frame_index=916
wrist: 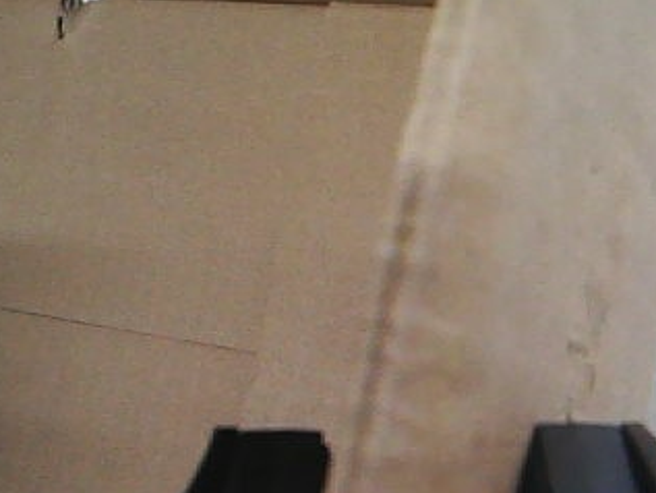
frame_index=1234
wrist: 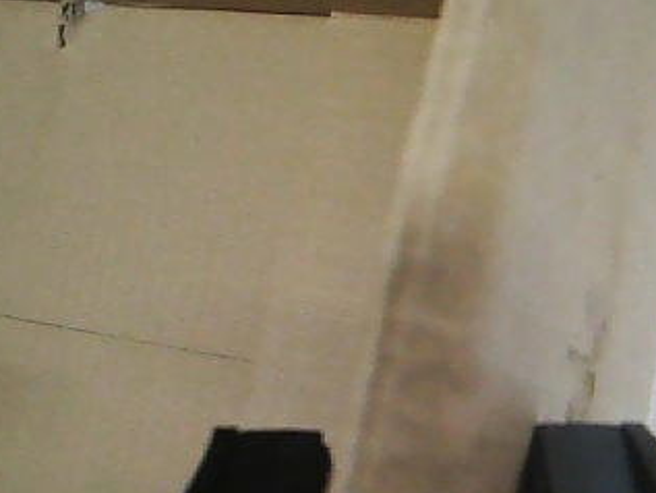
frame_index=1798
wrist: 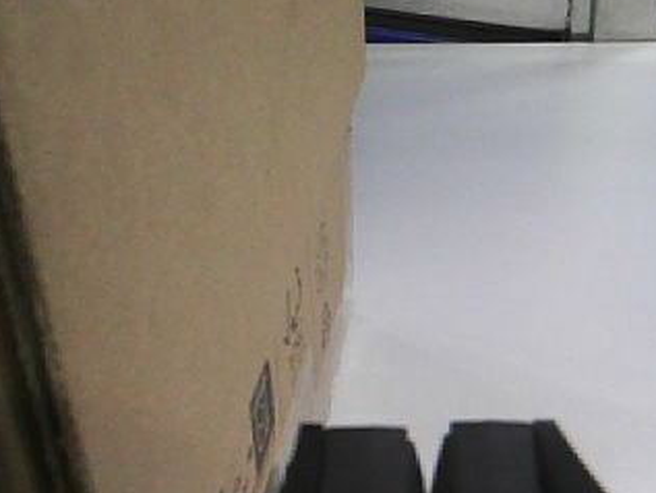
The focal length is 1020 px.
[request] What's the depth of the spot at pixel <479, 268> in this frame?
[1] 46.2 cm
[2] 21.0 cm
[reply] 1
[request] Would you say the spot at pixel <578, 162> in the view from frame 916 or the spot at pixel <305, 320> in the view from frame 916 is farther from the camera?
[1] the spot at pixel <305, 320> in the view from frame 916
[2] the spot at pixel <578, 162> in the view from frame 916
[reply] 1
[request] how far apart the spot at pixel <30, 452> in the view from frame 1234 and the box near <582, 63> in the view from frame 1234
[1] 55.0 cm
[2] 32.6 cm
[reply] 2
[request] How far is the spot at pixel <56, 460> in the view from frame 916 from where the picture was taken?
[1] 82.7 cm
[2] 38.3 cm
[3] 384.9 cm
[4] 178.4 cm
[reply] 2
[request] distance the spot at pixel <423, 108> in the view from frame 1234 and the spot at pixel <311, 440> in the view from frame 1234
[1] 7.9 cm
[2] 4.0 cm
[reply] 2
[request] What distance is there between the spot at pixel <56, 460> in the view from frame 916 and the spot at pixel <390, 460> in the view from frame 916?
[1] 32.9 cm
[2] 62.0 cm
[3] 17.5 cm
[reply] 1
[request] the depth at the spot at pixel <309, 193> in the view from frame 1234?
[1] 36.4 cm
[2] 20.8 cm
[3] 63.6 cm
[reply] 1
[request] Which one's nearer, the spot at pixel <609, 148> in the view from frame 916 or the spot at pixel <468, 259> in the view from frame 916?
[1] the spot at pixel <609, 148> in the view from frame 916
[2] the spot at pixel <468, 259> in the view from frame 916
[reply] 2
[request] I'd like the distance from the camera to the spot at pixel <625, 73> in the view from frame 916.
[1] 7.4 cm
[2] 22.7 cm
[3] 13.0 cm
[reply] 3
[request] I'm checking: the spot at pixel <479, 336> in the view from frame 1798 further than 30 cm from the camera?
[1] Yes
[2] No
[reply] 1
